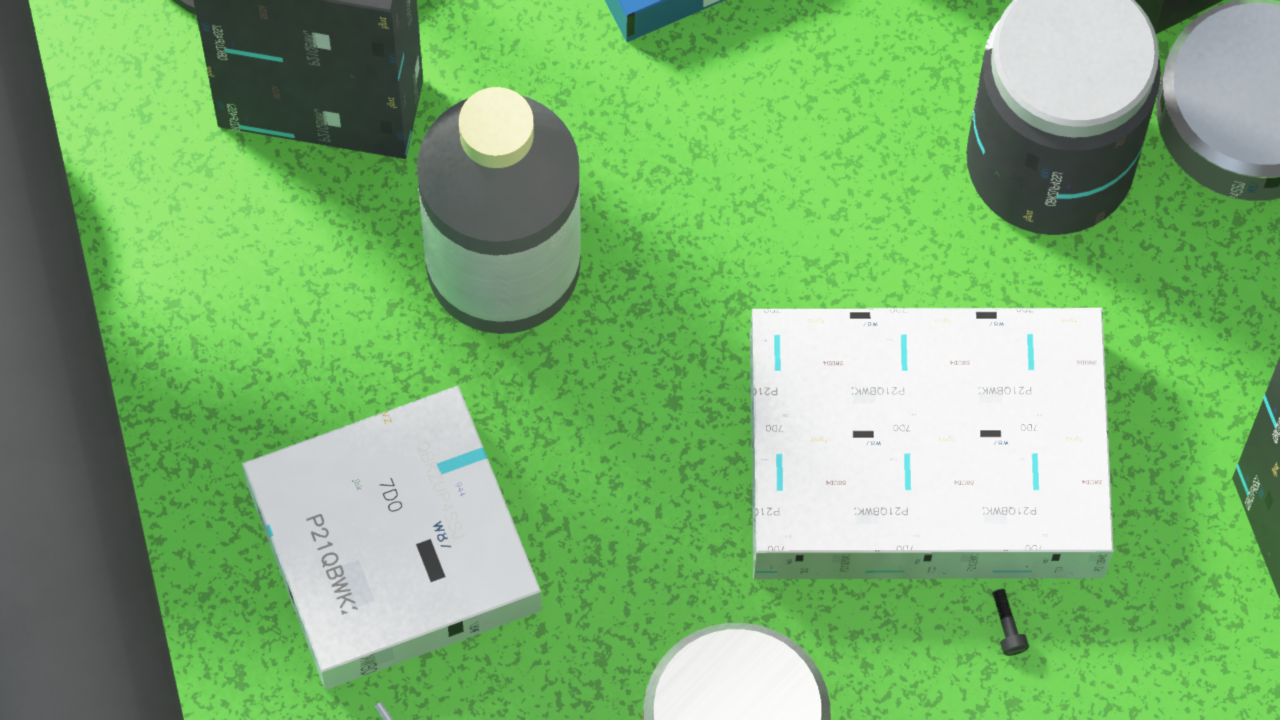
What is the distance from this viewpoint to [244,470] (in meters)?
1.914

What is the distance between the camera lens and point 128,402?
76.73 inches

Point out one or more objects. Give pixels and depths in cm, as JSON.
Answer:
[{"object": "jar", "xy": [1062, 111], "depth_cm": 187.3}, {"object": "bottle", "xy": [500, 211], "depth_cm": 185.6}]

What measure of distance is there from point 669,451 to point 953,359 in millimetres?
128

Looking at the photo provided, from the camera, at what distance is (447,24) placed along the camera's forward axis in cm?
201.4

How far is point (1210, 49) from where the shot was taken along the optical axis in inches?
77.74

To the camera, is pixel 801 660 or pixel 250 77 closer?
pixel 801 660

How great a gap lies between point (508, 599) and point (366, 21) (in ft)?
0.810

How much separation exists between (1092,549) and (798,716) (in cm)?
17.4

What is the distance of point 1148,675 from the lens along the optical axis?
75.18 inches

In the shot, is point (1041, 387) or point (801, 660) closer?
point (801, 660)

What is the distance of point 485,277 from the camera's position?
6.241ft

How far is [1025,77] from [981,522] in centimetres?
18.6

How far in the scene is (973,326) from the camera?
1.925 m

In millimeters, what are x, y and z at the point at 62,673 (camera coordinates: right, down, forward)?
(-202, 110, 1587)

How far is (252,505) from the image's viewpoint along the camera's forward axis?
193.3 cm

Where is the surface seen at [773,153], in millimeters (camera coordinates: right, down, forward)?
(59, -91, 1993)
